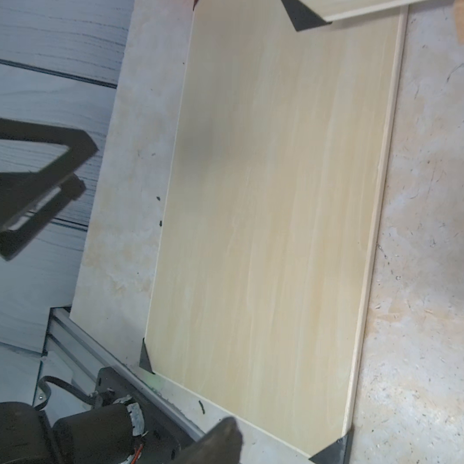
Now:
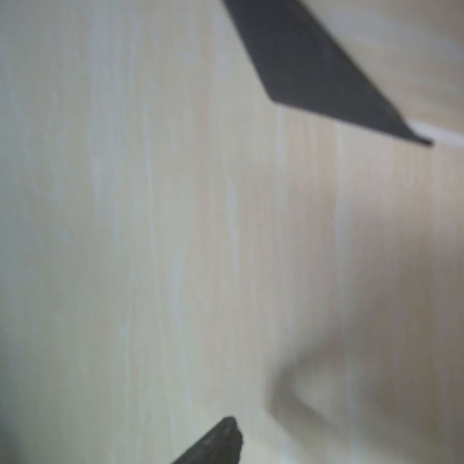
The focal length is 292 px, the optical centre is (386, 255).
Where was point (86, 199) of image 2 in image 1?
[233, 126]
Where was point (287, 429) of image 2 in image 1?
[309, 176]
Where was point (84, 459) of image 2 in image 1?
[229, 239]
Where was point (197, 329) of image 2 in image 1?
[275, 153]
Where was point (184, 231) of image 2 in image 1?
[269, 117]
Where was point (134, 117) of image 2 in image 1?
[251, 85]
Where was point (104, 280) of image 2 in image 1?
[239, 155]
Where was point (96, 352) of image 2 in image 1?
[235, 188]
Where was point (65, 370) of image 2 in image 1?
[222, 204]
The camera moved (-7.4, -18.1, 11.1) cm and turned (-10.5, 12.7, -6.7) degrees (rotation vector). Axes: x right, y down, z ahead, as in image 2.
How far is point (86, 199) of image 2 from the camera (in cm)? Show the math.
Match in image 1: (233, 126)
Lens distortion: small, but non-square pixels can throw off triangulation
Depth ≈ 13.2 cm
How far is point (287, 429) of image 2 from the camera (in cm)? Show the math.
Match in image 1: (309, 176)
Lens distortion: small, but non-square pixels can throw off triangulation
Depth ≈ 10.9 cm
